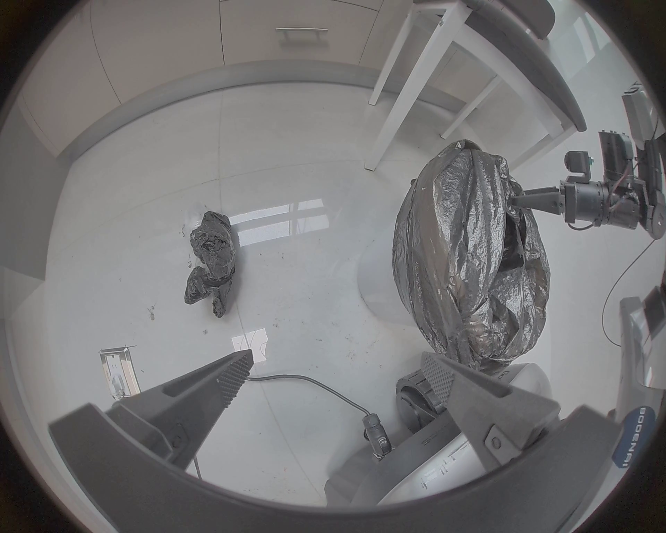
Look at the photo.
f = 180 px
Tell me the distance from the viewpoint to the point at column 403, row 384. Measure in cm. 29.4 centimetres
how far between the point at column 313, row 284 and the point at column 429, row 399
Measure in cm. 28.5 centimetres
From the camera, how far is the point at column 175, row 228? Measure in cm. 29.4 centimetres
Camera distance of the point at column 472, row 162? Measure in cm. 12.7 centimetres
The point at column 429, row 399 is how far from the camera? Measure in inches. 8.7 inches
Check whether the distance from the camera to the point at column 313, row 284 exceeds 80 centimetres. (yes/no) no
